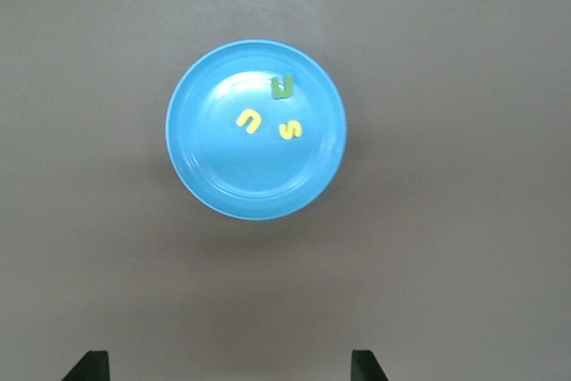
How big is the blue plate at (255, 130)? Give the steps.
True size ≈ 19.5 cm
Edges: (256, 40), (256, 219)
Size in pixels = 219 − 40 = 179 px
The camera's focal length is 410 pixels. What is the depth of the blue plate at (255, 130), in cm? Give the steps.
Distance from the camera = focal length × true size / size in pixels = 410 × 19.5 / 179 = 44.7 cm
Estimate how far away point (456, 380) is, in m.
0.582
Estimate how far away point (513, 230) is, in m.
0.517
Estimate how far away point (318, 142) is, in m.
0.470
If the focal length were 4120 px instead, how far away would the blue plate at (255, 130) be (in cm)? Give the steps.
Distance from the camera = focal length × true size / size in pixels = 4120 × 19.5 / 179 = 448.8 cm
